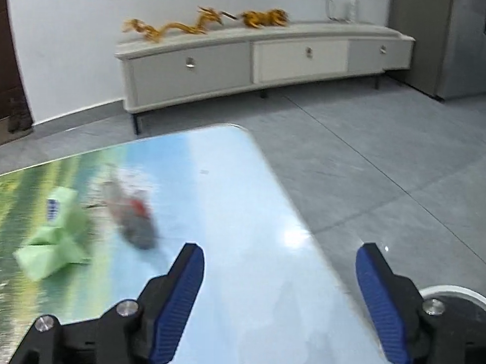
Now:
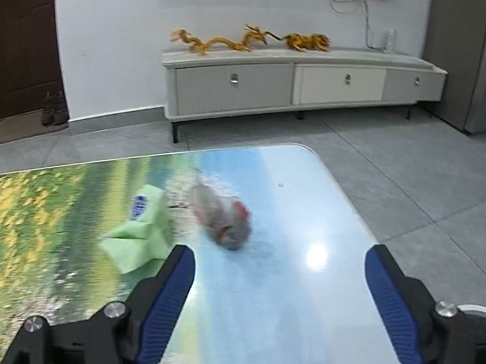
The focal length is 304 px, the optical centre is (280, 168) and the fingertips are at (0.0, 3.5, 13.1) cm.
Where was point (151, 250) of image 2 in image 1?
[64, 255]
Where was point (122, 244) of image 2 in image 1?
[36, 251]
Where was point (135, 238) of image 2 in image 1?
[48, 244]
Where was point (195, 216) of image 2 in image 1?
[111, 215]
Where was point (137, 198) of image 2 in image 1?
[49, 201]
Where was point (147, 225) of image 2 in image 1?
[55, 230]
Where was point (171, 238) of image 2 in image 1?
[87, 240]
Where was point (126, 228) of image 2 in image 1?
[39, 234]
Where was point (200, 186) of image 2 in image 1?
[112, 182]
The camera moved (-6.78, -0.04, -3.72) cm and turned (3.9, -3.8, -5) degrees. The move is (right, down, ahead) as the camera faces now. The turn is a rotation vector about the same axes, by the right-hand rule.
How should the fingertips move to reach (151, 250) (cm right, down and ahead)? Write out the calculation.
Same point in image 1: (64, 255)
Lens distortion: too large to triangulate
Estimated depth: about 26.5 cm
Right of the camera: about -12.3 cm
Down from the camera: about 7.9 cm
From the fingertips = (right, down, depth) - fingertips = (-12.3, 7.9, 26.5) - (0.0, 3.5, 13.1) = (-12.3, 4.4, 13.4) cm
Between the fingers? no
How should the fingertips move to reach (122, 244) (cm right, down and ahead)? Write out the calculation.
Same point in image 1: (36, 251)
Lens distortion: too large to triangulate
Estimated depth: about 24.5 cm
Right of the camera: about -14.5 cm
Down from the camera: about 7.0 cm
From the fingertips = (right, down, depth) - fingertips = (-14.5, 7.0, 24.5) - (0.0, 3.5, 13.1) = (-14.5, 3.5, 11.4) cm
Between the fingers? no
